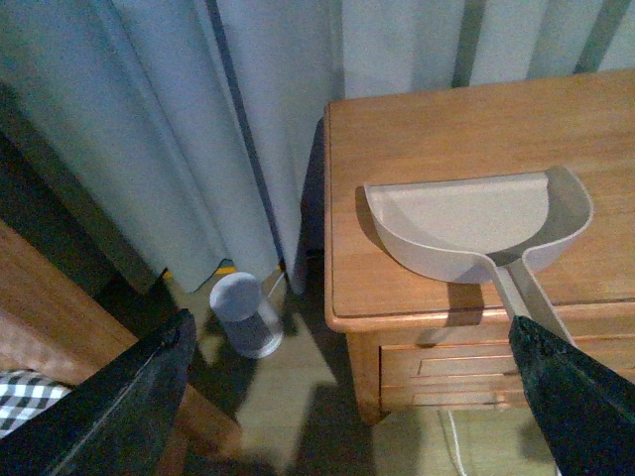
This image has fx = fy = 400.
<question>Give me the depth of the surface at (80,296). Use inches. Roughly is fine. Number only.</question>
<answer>15</answer>
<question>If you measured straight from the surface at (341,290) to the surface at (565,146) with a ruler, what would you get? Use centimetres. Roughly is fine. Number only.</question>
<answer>34</answer>
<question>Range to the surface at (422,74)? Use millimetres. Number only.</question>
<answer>611</answer>
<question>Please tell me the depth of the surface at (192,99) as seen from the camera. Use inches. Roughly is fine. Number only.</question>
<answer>24</answer>
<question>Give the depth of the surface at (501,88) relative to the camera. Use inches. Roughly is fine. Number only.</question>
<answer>23</answer>
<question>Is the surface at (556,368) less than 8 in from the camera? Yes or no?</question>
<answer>Yes</answer>
